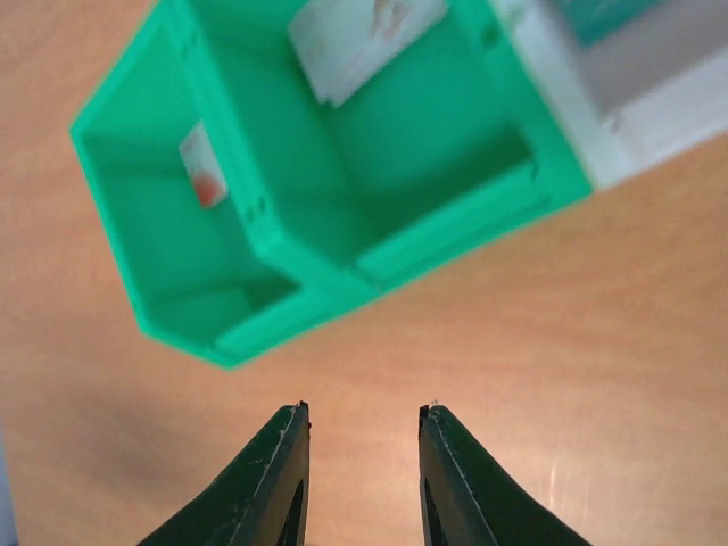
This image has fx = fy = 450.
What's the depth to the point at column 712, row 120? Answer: 14.9 cm
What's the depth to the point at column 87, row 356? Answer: 46.0 cm
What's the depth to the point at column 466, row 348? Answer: 23.9 cm
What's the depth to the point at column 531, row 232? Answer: 21.4 cm
